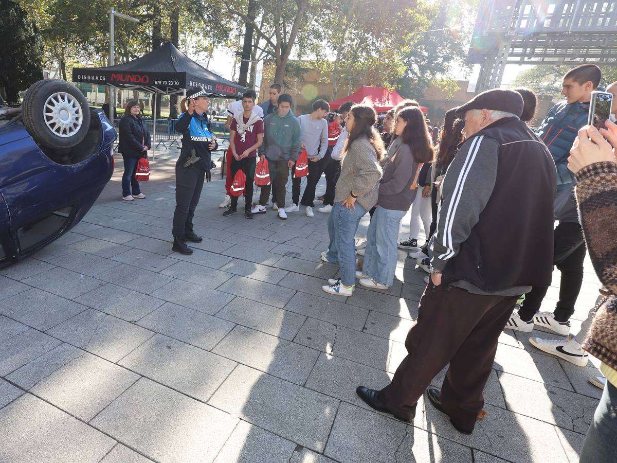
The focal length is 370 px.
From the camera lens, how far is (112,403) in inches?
82.4

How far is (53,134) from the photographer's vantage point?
3435mm

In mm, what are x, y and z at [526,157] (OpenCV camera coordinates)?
(977, -332, 1715)

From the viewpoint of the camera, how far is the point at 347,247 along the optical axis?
356cm

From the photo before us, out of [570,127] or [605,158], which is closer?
[605,158]

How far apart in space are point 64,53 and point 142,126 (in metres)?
26.7

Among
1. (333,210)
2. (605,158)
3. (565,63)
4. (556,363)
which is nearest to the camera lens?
(605,158)

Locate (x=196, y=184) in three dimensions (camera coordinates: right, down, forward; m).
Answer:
(-1.37, -0.57, 4.46)

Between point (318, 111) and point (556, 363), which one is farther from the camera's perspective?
point (318, 111)

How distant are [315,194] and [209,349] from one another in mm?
6327

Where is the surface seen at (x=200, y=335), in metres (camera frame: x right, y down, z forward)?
(-0.84, 0.81, 2.83)

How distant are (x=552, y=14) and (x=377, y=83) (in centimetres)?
1173

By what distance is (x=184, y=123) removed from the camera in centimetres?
433

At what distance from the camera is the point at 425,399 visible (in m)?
2.44

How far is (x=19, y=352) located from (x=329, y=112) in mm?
6625

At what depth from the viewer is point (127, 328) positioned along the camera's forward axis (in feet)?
9.29

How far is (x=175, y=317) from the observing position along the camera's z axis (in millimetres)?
3048

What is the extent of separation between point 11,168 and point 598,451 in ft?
13.8

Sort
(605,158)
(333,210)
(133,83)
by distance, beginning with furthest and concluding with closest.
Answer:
1. (133,83)
2. (333,210)
3. (605,158)

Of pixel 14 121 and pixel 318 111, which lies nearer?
pixel 14 121

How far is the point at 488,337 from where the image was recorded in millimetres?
2023

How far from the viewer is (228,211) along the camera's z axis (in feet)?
20.6

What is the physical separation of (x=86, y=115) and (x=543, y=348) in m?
4.77
